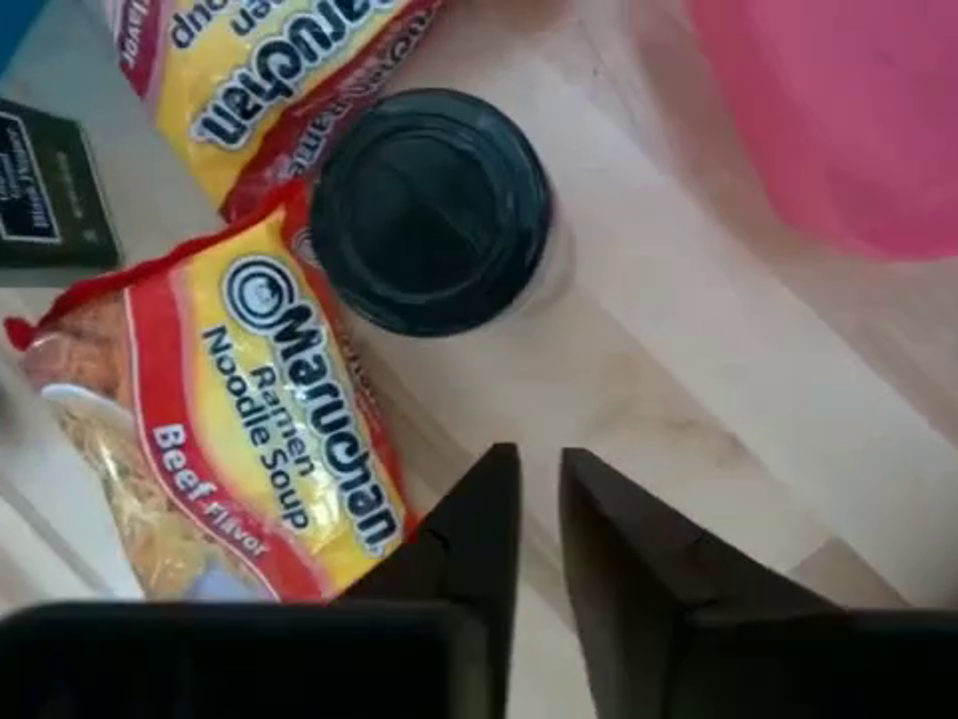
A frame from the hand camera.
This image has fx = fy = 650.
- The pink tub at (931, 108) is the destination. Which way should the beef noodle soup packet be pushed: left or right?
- right
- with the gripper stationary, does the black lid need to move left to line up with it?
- no
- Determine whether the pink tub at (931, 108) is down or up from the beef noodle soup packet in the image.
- up
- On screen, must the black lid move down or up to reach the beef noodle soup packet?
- down
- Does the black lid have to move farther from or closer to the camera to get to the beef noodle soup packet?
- farther
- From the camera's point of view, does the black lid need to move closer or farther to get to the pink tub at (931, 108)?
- farther
